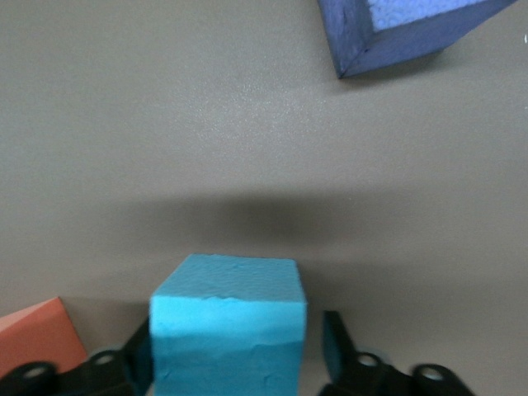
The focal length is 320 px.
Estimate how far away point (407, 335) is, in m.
0.185
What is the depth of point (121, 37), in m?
0.166
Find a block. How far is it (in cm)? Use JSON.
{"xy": [228, 315], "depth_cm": 12.1}
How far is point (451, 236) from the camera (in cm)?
17.8
